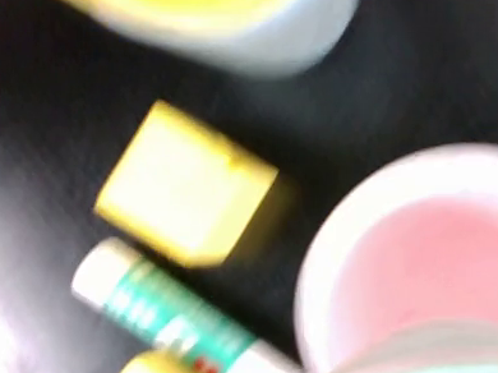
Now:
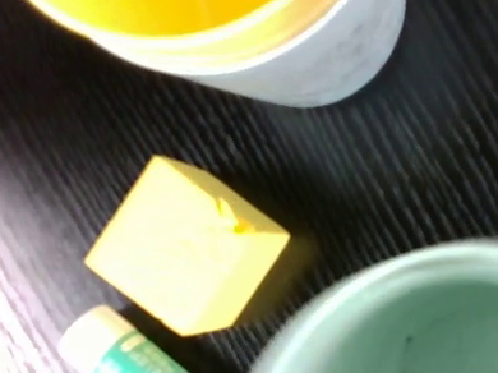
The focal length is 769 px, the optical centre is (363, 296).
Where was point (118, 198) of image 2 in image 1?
[121, 146]
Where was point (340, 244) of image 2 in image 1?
[317, 182]
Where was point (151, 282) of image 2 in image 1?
[160, 214]
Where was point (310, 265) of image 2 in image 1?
[292, 201]
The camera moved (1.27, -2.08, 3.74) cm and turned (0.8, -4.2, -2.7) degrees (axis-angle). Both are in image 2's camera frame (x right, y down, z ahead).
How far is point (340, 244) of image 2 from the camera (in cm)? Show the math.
In image 1: (317, 182)
Lens distortion: small
With the camera's turn undone = (317, 182) rotated by (-0.8, 4.2, 2.7) degrees = (379, 192)
Shift in y = 192 - 244 = -52 px
Pixels from centre = 192 - 296 = -104 px
Depth = (focal length × move down - pixels from centre × move ahead) / shift = (769 × (-2.08) - (-104) × 3.74) / (-52) = (-1599.52 - (-388.96)) / (-52) = -1210.56 / (-52) = 23.3 cm
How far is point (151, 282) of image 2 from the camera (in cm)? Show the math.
In image 1: (160, 214)
Lens distortion: small
With the camera's turn undone = (160, 214) rotated by (-0.8, 4.2, 2.7) degrees = (223, 218)
Shift in x = 223 - 151 = 72 px
Pixels from centre = 223 - 363 = -140 px
Depth = (focal length × move right - pixels from centre × move ahead) / shift = (769 × 1.27 - (-140) × 3.74) / 72 = (976.63 - (-523.6)) / 72 = 1500.23 / 72 = 20.8 cm
